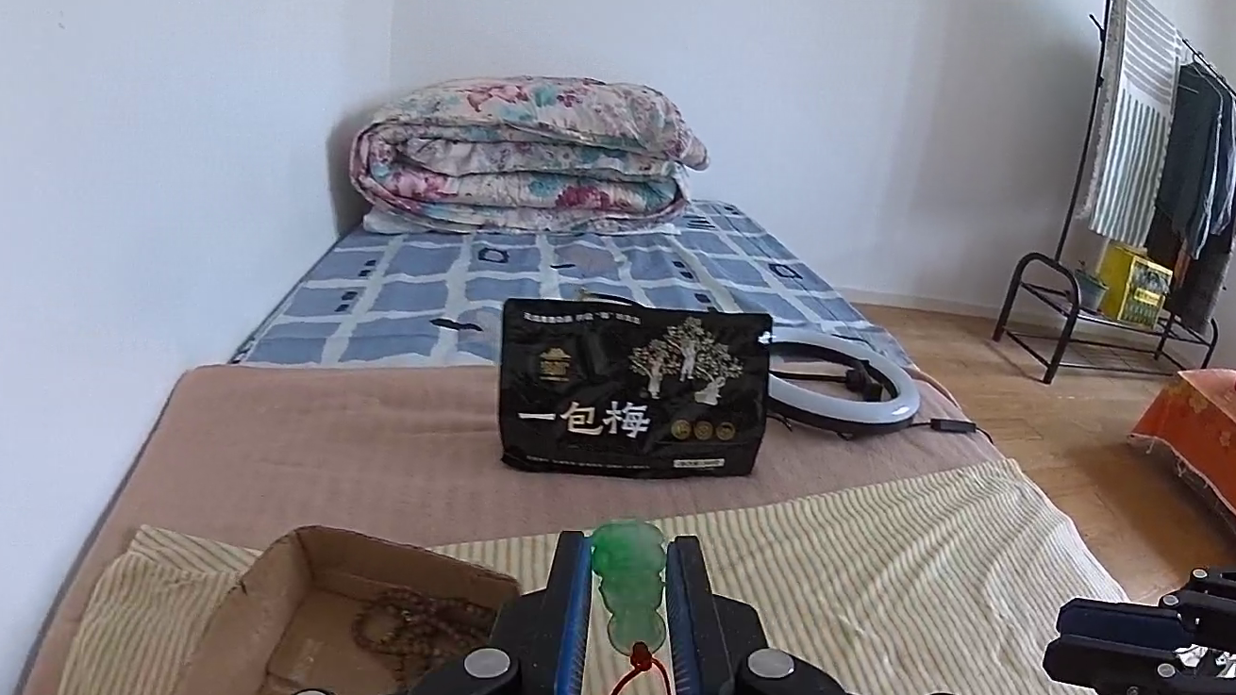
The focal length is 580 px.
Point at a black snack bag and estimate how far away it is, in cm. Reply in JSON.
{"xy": [624, 390], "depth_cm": 50.6}
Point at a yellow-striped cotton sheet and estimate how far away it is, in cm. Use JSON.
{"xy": [917, 586], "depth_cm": 42.6}
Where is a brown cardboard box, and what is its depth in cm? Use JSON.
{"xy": [278, 637], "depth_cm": 31.3}
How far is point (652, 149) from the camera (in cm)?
111.3
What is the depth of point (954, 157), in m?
1.709
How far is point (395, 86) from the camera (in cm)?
137.0
